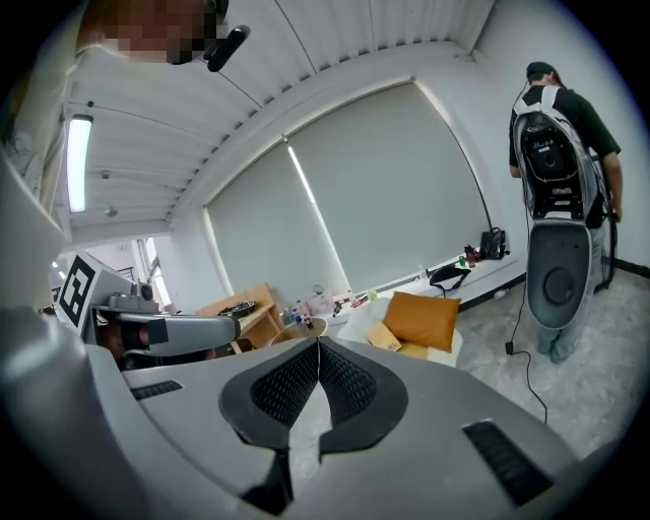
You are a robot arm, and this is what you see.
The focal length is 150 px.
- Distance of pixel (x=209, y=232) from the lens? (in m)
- Maybe 2.043 m.
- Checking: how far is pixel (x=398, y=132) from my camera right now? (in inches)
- 51.2 in or so.
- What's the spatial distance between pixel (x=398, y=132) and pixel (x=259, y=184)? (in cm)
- About 175.7 cm, straight-line.
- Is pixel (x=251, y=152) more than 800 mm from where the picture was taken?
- Yes
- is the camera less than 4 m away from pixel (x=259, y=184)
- Yes
